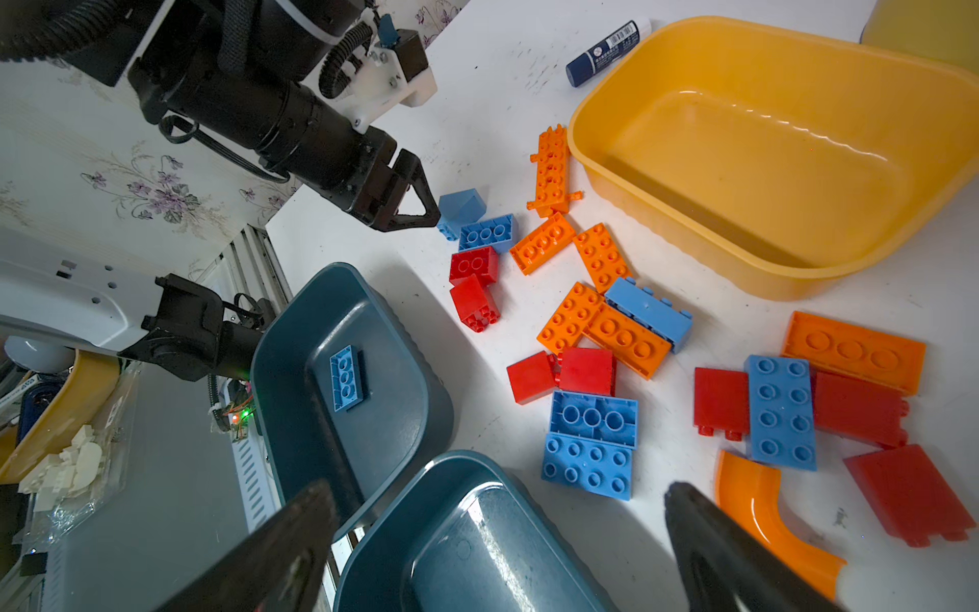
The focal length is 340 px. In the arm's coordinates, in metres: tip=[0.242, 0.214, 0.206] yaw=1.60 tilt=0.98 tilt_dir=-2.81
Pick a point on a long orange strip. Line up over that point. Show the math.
Long orange strip: pixel (551, 170)
Spot straight below the gripper: (595, 485)
Error right in the picture: about -0.008 m
Error up in the picture: about 0.285 m
Picture right, in the arm's axes = (cos(yaw), sin(yaw)) = (cos(1.60), sin(1.60)) = (-0.029, 1.000)
Picture up, in the arm's axes = (-sin(yaw), cos(yaw)) = (-1.000, -0.029)
Move = error right * picture right + error up * picture up = -0.008 * (-0.029, 1.000) + 0.285 * (-1.000, -0.029) = (-0.285, -0.016) m
Goal = tip + move = (0.242, 0.214) + (-0.285, -0.016) = (-0.043, 0.198) m
Distance to move = sqrt((-0.285)^2 + (-0.016)^2) = 0.285 m
Lined up to begin with (within 0.02 m)? 0.285 >= 0.02, so no
